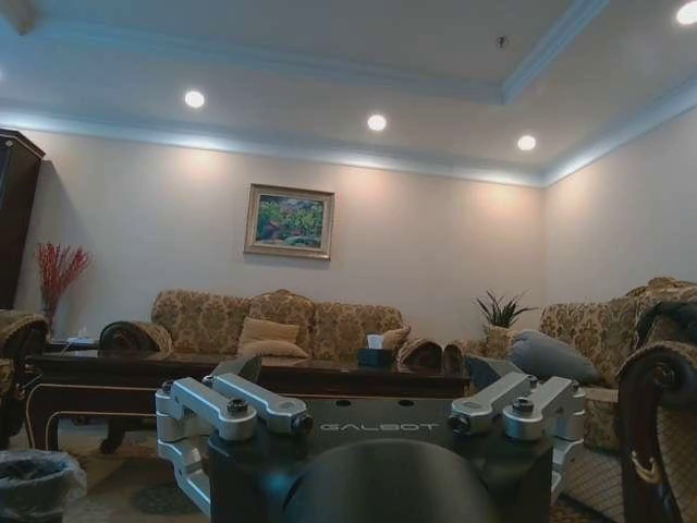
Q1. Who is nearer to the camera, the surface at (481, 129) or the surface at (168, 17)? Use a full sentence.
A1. Checking the surface at (481, 129) against the surface at (168, 17), the one with less depth is the surface at (168, 17).

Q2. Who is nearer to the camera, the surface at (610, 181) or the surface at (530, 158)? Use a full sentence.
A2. Checking the surface at (610, 181) against the surface at (530, 158), the one with less depth is the surface at (610, 181).

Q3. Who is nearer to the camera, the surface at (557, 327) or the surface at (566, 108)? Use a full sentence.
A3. Checking the surface at (557, 327) against the surface at (566, 108), the one with less depth is the surface at (557, 327).

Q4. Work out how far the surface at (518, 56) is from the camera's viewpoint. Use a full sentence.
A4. The surface at (518, 56) appears at a camera distance of 3.02 meters.

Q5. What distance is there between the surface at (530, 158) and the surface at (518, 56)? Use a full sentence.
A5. A straight line from the surface at (530, 158) to the surface at (518, 56) would be 1.59 meters long.

